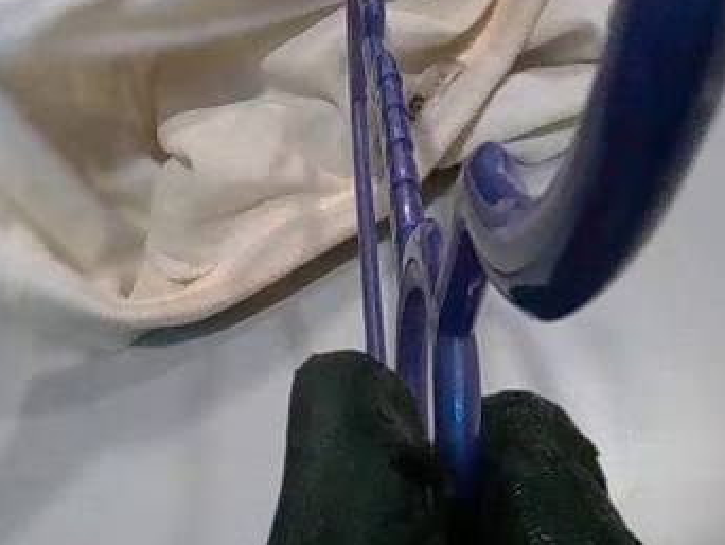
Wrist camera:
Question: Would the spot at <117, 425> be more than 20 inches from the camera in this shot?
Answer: no

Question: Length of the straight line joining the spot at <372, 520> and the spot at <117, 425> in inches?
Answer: roughly 8.0 inches

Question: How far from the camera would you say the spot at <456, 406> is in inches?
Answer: roughly 3.3 inches

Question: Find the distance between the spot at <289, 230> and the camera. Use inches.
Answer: roughly 10.2 inches

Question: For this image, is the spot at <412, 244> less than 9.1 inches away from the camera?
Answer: yes

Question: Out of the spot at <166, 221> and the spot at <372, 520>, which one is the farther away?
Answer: the spot at <166, 221>

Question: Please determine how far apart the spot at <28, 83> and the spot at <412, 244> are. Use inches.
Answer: roughly 6.6 inches

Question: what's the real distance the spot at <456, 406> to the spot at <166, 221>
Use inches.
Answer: roughly 8.2 inches

